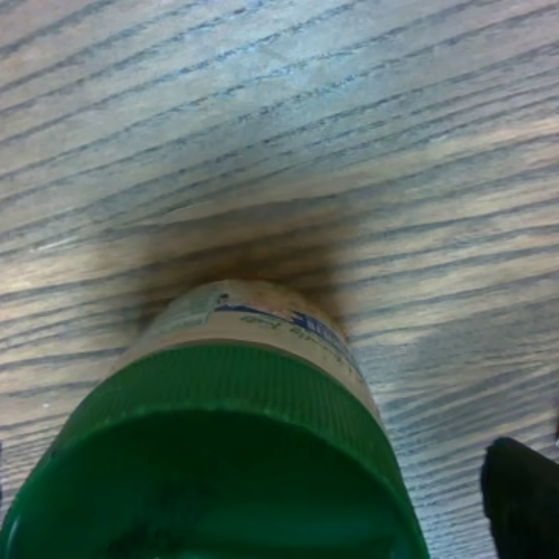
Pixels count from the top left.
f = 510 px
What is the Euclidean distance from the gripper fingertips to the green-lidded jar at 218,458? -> 3.0 centimeters
